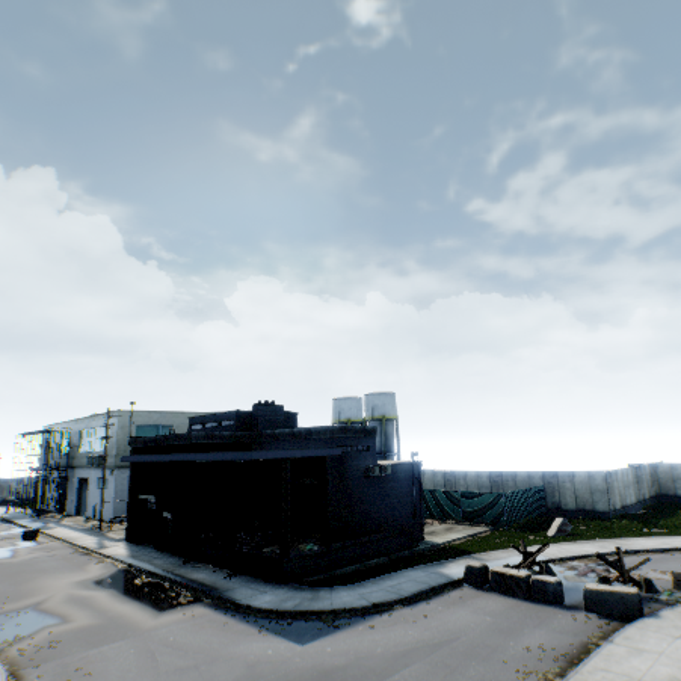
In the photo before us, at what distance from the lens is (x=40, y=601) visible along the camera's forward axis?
72.0 feet

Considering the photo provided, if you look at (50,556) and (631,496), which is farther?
(631,496)

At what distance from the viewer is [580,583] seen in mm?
19838

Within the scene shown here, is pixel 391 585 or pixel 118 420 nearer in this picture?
pixel 391 585

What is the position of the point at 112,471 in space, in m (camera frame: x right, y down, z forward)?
(-20.25, 12.19, 44.79)

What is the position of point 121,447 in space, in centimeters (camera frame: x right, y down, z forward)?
(-1958, 1009, 4511)

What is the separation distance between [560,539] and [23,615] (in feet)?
89.9

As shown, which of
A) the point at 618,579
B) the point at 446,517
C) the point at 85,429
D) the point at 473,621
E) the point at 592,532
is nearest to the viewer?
the point at 473,621

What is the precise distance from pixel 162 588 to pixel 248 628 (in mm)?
7947

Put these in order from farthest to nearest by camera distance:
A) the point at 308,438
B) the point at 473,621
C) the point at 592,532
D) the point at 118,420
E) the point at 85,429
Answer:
the point at 85,429, the point at 118,420, the point at 592,532, the point at 308,438, the point at 473,621

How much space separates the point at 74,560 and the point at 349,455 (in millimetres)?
18224

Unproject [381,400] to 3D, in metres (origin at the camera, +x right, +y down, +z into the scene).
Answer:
(5.40, 8.08, 60.31)

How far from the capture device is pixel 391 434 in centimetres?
6040

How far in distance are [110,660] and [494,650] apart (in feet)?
38.5

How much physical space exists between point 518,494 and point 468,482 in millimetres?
8200

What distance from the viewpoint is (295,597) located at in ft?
64.6

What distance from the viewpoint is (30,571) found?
27969mm

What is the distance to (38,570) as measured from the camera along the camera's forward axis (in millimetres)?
28247

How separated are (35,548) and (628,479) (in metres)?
44.9

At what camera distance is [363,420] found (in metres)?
65.9

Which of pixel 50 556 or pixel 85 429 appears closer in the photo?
pixel 50 556

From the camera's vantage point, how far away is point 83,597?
72.9 feet

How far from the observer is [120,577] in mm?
25461
